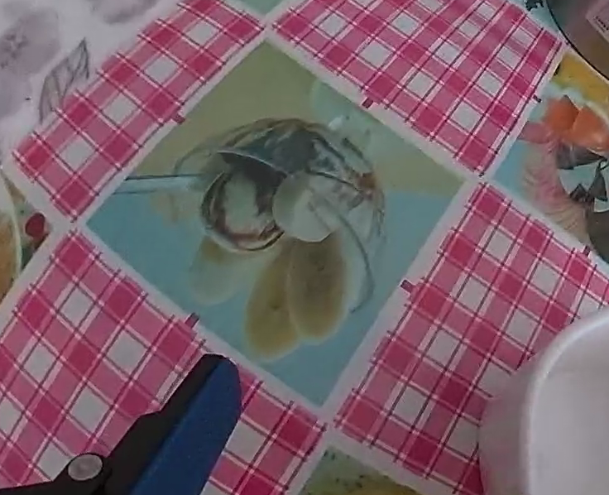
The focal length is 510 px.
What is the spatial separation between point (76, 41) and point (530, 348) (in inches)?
10.00

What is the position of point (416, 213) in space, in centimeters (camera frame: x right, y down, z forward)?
(4.7, -1.4, 21.0)

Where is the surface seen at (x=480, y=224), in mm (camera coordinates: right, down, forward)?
(76, -10, 212)

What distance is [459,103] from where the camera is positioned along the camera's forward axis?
9.02 inches

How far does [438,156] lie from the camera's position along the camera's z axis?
0.220 m

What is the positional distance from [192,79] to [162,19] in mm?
42

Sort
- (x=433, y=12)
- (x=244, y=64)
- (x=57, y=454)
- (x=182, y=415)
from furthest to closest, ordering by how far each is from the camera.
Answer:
(x=433, y=12) > (x=244, y=64) > (x=57, y=454) > (x=182, y=415)

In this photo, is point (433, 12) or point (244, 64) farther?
point (433, 12)

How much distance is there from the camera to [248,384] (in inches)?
7.14

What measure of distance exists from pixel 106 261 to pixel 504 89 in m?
0.203

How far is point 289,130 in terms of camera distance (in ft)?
0.707

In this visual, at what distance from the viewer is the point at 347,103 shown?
0.731 ft

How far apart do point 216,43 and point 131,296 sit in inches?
4.74

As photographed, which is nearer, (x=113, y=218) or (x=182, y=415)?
(x=182, y=415)

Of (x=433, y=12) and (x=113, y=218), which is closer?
(x=113, y=218)

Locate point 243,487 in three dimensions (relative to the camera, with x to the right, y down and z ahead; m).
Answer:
(-0.026, 0.085, 0.170)

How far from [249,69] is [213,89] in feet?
0.064

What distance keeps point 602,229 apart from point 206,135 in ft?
0.627

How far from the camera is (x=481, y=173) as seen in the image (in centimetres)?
21.9

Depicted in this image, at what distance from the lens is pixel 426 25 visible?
0.797 feet

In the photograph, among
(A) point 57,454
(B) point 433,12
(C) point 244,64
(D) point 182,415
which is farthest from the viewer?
(B) point 433,12

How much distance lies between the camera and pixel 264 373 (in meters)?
0.183

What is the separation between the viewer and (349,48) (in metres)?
0.232
